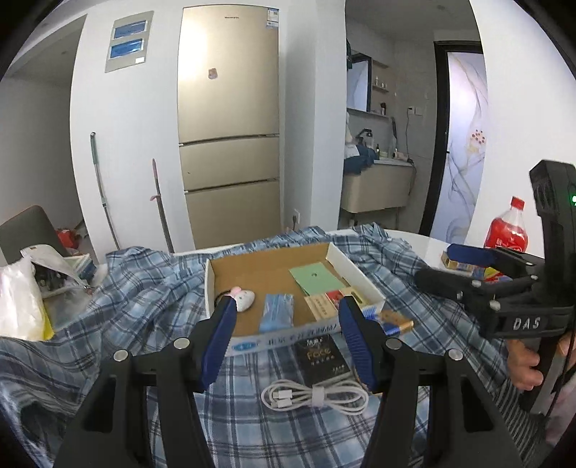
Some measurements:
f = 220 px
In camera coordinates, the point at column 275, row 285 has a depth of 379 mm.
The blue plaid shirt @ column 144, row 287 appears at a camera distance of 327 mm.
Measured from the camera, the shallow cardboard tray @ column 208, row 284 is 319 mm away.
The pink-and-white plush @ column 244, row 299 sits 312 mm from the camera.
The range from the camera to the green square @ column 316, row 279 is 385 mm.
